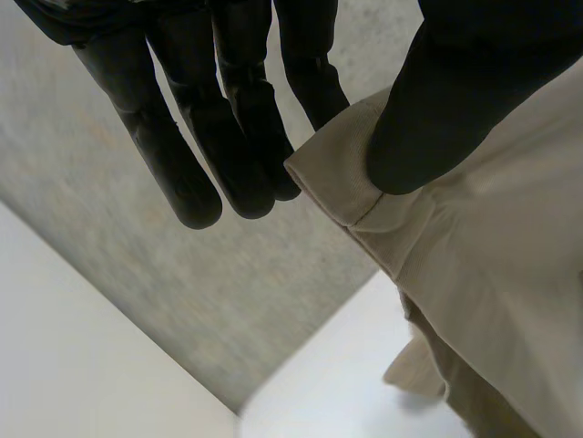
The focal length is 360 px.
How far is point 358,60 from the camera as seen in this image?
2.379 feet

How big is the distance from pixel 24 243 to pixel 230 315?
15.56 inches

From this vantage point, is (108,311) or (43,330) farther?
(108,311)

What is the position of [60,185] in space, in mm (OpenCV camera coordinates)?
(-442, -69, 676)

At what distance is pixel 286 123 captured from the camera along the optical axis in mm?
719

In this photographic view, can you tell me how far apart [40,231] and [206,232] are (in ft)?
1.024

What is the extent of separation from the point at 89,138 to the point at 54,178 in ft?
0.334

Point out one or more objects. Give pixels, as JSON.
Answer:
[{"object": "cloth", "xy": [492, 265]}]

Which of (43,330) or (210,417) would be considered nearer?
(43,330)

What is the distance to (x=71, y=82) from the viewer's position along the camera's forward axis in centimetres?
66.3

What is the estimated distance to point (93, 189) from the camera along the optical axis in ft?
2.241

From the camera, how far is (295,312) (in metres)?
0.751

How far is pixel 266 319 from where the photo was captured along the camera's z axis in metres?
0.746

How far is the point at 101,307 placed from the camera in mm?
661

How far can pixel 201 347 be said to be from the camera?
0.735m

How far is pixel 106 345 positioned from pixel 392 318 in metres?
0.473

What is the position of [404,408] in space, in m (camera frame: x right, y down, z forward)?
(0.131, 0.218, 0.415)
